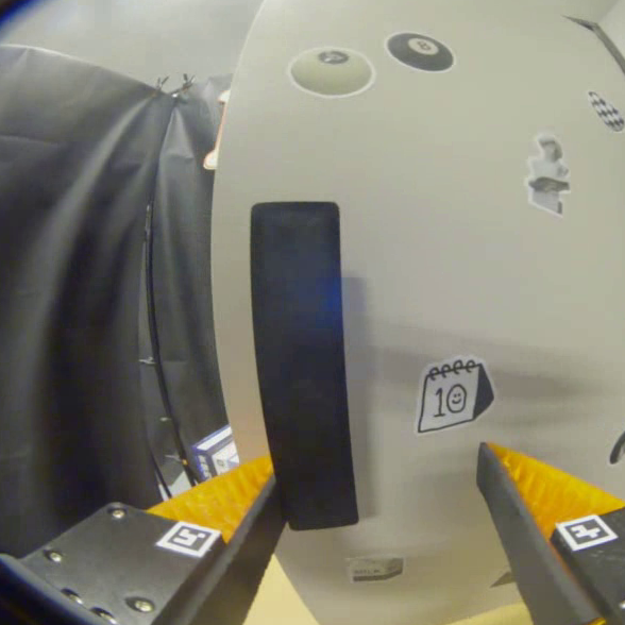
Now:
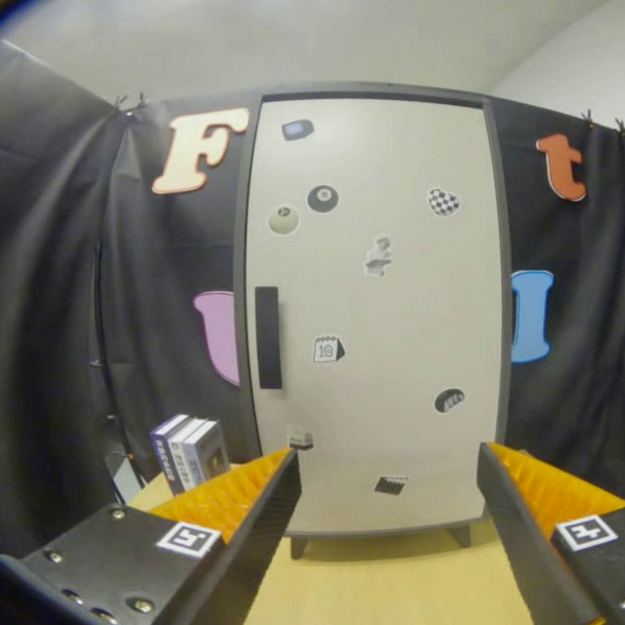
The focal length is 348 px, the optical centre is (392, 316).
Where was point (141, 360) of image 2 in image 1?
[200, 358]
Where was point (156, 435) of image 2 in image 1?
[200, 445]
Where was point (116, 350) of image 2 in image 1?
[171, 346]
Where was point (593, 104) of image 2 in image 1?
out of view
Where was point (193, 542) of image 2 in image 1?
on the gripper
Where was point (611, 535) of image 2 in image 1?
on the gripper
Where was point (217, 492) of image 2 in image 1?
on the gripper
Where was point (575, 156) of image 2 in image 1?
out of view
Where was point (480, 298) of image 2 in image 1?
out of view
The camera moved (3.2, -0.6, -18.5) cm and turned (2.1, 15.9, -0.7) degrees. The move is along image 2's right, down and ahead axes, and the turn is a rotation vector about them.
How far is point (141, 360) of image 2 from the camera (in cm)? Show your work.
Match in image 1: (200, 358)
Lens distortion: too large to triangulate
Depth ≈ 78.8 cm
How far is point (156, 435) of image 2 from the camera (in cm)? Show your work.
Match in image 1: (200, 445)
Lens distortion: too large to triangulate
Depth ≈ 56.6 cm
